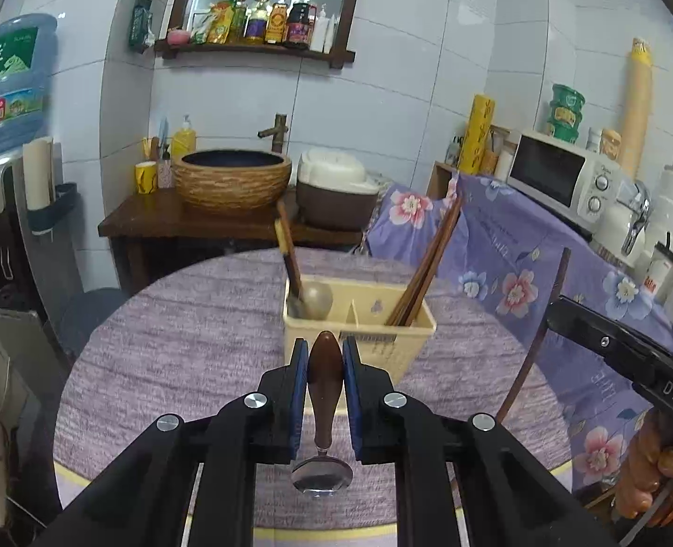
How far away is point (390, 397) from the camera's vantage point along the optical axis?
7.9 cm

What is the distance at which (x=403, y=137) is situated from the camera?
1.154 meters

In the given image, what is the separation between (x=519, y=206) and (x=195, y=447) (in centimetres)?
101.7

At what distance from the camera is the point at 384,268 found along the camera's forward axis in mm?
643

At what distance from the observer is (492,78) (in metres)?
1.009

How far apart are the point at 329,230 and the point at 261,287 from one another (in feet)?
1.116

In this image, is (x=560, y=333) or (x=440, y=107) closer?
(x=560, y=333)

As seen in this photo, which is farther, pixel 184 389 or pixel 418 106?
pixel 418 106

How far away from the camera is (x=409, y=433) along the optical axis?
0.065 meters

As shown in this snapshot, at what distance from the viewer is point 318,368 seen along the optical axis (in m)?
0.111

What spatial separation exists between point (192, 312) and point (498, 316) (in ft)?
2.741

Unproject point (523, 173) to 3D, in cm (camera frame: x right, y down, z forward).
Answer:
(69.8, -36.7, 86.3)

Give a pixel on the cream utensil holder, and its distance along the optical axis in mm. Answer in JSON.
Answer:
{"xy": [386, 347], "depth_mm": 260}

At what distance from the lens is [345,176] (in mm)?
702

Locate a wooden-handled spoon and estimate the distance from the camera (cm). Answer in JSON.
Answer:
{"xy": [323, 407], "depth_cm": 11.3}

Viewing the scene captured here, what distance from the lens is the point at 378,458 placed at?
67 mm

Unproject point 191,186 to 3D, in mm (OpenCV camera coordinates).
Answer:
(-392, -238, 687)

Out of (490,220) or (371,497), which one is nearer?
(371,497)

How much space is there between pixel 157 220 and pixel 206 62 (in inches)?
26.13
